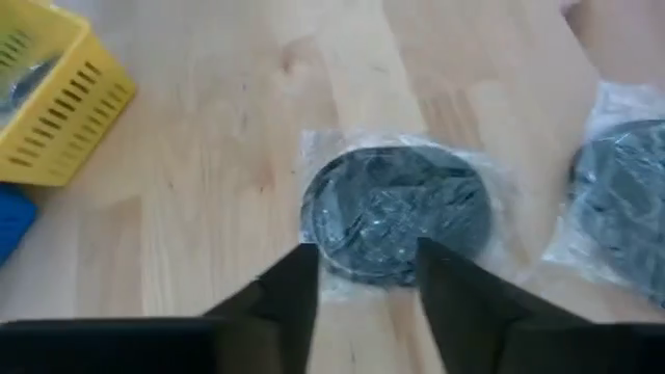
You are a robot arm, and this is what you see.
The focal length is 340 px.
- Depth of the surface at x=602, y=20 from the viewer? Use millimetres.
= 183
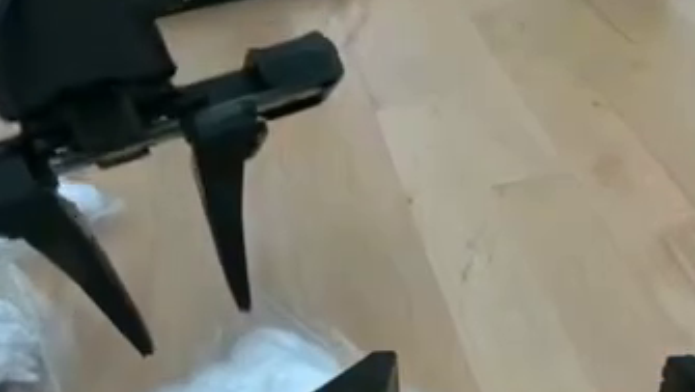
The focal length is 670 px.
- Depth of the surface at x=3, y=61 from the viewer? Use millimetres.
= 246
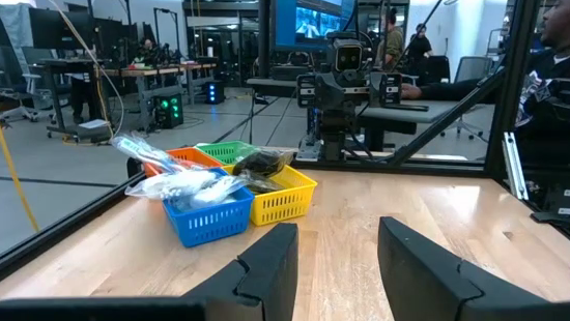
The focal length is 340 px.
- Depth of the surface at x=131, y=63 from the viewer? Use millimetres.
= 4722
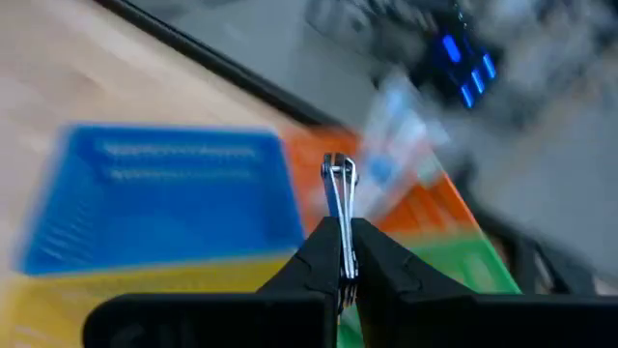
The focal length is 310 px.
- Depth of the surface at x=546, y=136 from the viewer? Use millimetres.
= 2063
